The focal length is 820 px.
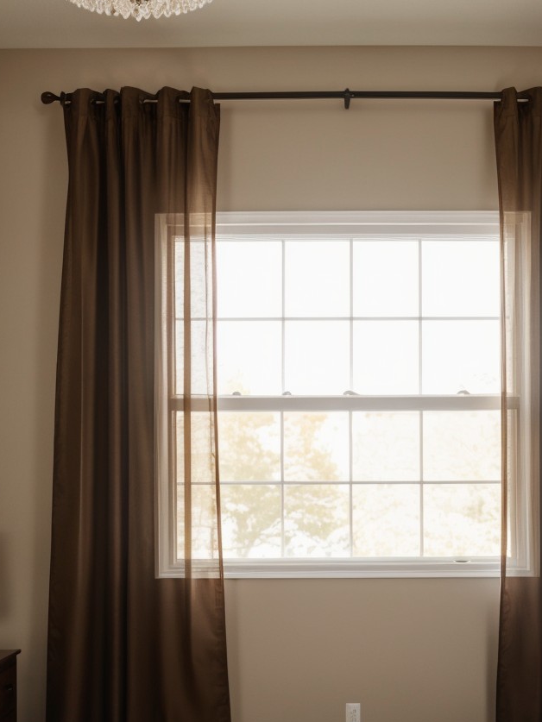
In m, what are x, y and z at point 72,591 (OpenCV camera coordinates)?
(-0.78, 0.90, 3.24)

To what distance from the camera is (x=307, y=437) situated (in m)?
3.50

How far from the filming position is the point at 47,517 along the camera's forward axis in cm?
342

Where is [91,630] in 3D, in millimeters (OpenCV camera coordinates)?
(-706, 1065, 3258)

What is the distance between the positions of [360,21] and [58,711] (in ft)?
9.68

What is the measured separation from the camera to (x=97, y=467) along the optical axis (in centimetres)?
331

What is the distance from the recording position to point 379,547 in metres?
3.46

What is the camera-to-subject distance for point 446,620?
3.36m

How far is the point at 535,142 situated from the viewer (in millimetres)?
3310

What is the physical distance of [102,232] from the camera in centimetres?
336

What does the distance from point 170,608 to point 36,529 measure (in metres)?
0.66

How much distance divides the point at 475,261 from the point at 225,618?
183cm

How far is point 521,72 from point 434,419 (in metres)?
1.52

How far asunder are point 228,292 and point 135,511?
0.99 m

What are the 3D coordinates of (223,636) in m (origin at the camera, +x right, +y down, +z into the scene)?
(-0.19, 1.09, 3.27)

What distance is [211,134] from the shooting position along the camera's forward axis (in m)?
3.35

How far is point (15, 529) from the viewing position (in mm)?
3428

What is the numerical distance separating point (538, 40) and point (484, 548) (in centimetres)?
214
